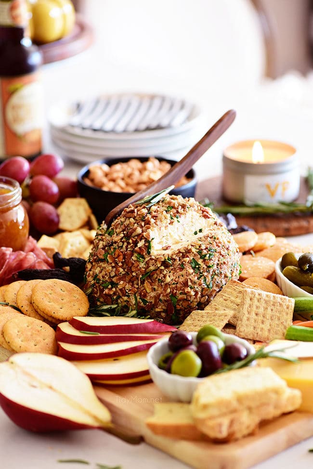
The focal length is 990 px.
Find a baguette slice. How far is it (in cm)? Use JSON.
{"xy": [241, 402], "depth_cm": 63.6}
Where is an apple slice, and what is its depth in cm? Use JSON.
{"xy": [97, 336], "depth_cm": 73.3}
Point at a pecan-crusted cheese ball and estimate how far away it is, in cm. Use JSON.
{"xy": [162, 260], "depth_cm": 78.1}
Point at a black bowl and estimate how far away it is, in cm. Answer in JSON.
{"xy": [116, 198], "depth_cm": 96.2}
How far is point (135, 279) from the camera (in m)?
0.787
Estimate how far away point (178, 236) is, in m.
0.805
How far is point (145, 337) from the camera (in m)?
0.732
